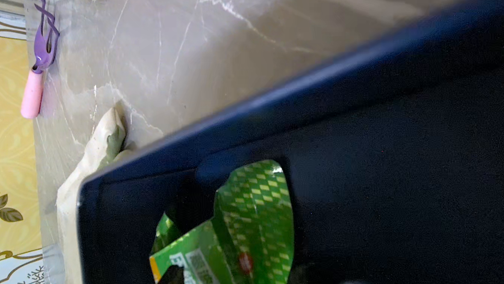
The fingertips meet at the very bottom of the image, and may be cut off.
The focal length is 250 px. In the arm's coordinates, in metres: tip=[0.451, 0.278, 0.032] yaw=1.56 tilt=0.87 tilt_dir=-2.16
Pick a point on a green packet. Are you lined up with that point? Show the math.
Green packet: pixel (233, 254)
Where the gripper would land if it went straight down: (230, 278)
Offset right in the picture ≈ 0.000 m
Offset up in the picture ≈ 0.008 m
Picture right, in the arm's axes = (cos(yaw), sin(yaw)) = (cos(1.56), sin(1.56)) = (0.011, 1.000)
Picture up, in the arm's axes = (-sin(yaw), cos(yaw)) = (-1.000, 0.011)
Move = offset right × picture right + offset up × picture up = 0.000 × (0.011, 1.000) + 0.008 × (-1.000, 0.011) = (-0.008, 0.000) m
Target = tip + move = (0.451, 0.278) + (-0.008, 0.000) = (0.443, 0.278) m
Length of the move = √((-0.008)² + 0.000²) = 0.008 m
Lined up (within 0.02 m)? 0.008 < 0.02, so yes
